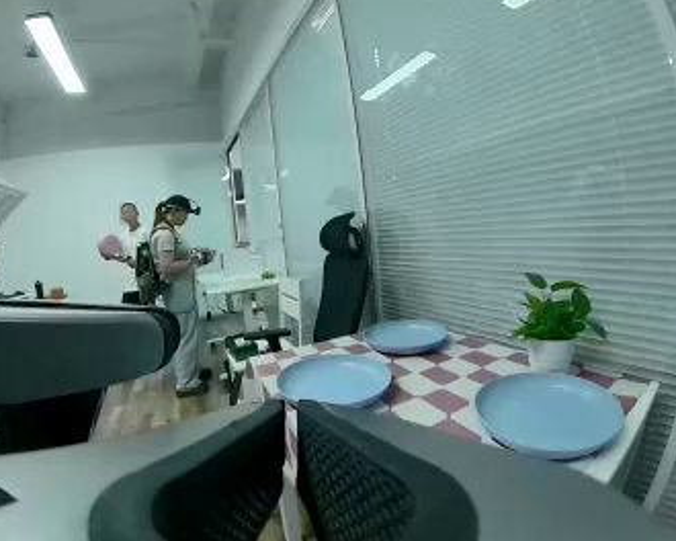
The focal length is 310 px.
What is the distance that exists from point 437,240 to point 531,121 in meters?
0.466

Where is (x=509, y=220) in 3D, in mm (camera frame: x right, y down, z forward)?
(460, -128, 787)

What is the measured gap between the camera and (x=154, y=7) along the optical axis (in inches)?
80.00

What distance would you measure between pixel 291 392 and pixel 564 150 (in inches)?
32.29

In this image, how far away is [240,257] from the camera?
10.497 feet

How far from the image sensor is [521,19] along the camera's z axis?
593mm

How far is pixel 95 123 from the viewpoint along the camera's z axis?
3.076 m

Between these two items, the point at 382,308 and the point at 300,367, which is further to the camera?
the point at 382,308

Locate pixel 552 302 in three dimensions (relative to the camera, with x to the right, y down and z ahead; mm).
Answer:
(461, 72, 615)

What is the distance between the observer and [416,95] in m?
0.965

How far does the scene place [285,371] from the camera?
0.705m

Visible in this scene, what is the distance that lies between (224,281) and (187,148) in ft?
7.764

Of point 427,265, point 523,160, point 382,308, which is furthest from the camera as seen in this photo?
point 382,308

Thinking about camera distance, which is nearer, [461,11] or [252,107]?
[461,11]

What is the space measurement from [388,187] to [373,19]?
0.700m

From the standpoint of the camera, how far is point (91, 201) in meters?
3.130

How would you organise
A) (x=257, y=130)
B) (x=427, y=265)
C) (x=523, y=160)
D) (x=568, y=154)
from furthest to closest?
(x=257, y=130) → (x=427, y=265) → (x=523, y=160) → (x=568, y=154)

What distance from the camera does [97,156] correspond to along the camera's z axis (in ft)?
10.275

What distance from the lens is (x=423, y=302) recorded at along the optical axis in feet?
3.708

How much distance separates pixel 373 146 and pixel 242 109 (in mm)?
2187

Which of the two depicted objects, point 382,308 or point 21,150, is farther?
point 21,150

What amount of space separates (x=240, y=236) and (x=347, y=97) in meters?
2.792

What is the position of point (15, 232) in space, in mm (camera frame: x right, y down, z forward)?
(-4153, -426, 2704)
